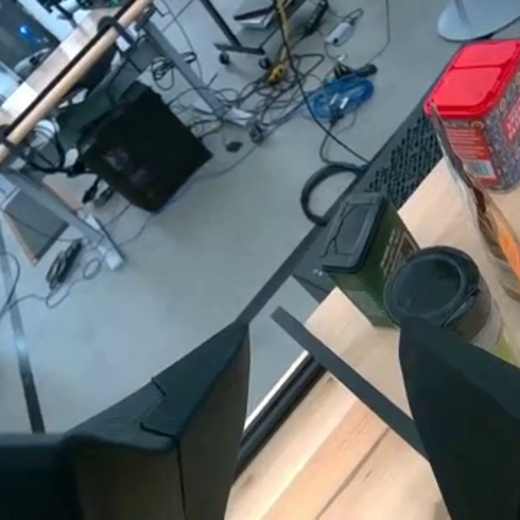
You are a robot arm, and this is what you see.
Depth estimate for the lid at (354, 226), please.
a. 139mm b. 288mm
b
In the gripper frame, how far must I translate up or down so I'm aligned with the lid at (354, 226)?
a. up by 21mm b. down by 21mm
b
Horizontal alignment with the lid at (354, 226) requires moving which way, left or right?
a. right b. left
a
